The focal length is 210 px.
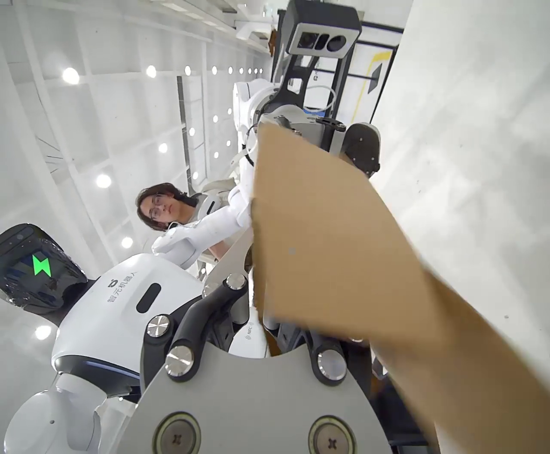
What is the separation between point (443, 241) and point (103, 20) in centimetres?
450.5

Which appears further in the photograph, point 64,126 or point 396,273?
point 64,126

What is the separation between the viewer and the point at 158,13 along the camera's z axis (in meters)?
3.33

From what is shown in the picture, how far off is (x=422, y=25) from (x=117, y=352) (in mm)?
853

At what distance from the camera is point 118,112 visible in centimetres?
325.4

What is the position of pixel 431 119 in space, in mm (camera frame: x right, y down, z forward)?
(283, -169, 329)

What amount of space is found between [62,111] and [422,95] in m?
3.86

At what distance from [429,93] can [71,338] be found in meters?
0.78

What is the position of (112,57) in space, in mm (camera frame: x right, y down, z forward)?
(-2324, -2448, 2922)

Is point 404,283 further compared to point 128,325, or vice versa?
point 128,325

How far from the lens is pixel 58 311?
16.92 inches

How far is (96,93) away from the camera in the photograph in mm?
2854

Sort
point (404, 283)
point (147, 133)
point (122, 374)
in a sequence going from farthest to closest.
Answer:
point (147, 133), point (122, 374), point (404, 283)

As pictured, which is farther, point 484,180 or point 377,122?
point 377,122

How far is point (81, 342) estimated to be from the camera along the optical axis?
0.34 m

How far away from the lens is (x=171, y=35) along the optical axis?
146.97 inches

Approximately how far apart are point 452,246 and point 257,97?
329 mm

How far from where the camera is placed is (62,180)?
267.9 centimetres

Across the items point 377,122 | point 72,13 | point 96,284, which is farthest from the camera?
point 72,13

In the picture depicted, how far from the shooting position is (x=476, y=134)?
231mm

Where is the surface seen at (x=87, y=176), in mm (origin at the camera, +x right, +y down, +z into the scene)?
(-2688, -639, 3021)

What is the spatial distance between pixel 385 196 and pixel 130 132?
429.2 centimetres

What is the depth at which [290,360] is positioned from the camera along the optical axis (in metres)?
0.06
